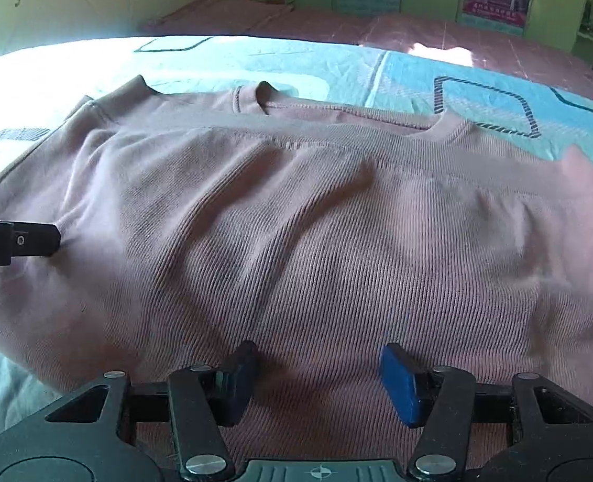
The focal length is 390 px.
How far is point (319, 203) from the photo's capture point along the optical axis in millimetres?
201

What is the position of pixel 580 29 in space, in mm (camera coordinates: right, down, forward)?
(1777, -1389, 1728)

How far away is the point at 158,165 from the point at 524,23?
8.018ft

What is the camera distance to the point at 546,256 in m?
0.199

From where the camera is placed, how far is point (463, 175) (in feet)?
0.816

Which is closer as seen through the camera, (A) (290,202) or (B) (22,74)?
(A) (290,202)

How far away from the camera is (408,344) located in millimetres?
154

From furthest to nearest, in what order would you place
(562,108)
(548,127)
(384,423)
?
1. (562,108)
2. (548,127)
3. (384,423)

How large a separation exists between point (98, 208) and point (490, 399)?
22.5cm

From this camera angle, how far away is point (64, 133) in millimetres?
287

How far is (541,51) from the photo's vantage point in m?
1.303

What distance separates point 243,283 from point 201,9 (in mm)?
1890

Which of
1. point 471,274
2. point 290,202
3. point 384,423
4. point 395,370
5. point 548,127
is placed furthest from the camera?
point 548,127

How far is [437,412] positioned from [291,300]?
0.102 meters

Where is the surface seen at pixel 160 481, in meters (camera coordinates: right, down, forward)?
(-0.022, 0.037, 0.050)

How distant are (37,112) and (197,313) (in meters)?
0.394

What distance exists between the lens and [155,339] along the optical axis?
160 mm

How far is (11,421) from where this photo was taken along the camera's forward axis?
13.8 centimetres

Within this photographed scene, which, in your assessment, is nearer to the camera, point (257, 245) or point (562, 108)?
point (257, 245)

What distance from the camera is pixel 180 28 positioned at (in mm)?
1410

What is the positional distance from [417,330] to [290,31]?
1593 millimetres

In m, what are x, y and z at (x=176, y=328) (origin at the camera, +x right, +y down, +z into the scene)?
(-0.053, 0.038, 0.163)

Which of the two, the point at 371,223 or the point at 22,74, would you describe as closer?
the point at 371,223
